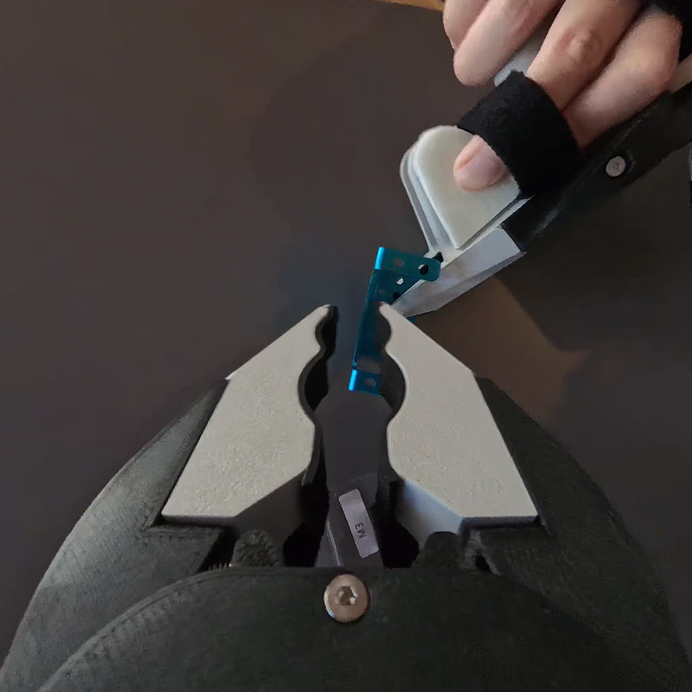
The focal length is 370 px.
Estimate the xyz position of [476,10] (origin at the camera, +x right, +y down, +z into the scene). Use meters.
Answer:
(0.046, -0.119, 0.128)

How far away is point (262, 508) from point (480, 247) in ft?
0.387

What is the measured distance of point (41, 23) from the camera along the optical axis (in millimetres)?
179

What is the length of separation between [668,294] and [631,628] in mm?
227

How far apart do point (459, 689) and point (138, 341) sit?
17.2 cm

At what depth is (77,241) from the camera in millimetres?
172

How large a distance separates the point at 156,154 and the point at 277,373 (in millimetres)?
148

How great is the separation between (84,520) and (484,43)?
0.179 m

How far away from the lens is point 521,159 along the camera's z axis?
0.392ft

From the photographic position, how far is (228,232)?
180 mm

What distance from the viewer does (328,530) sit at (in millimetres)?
172

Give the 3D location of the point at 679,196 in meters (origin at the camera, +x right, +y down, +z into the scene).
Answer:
(0.201, -0.090, 0.215)

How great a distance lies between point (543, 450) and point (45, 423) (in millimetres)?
191

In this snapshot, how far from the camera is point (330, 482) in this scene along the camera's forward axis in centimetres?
17.5

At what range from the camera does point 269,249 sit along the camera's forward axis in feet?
0.597

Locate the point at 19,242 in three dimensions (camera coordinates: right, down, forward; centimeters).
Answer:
(-14.6, -4.6, 16.9)

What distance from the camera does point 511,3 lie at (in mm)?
117

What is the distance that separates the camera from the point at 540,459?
0.073 m
